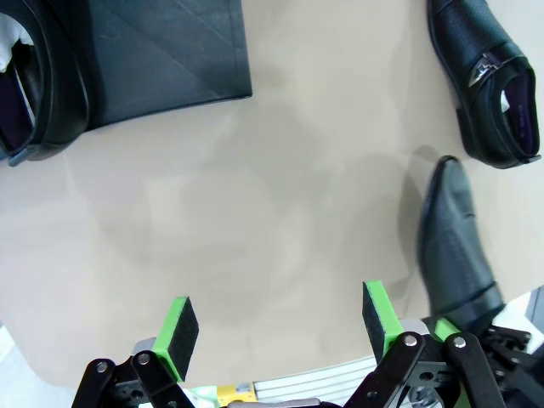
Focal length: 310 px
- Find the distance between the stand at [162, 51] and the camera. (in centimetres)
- It's roughly 21.8 cm from the lens.
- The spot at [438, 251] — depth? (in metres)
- It's about 0.291 m away.
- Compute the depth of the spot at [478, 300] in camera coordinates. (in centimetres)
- Roughly 26.2 cm from the viewpoint.
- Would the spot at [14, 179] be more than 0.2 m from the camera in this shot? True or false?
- true
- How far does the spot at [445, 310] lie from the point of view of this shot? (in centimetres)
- That's 28.9 cm.
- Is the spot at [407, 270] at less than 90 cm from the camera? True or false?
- true
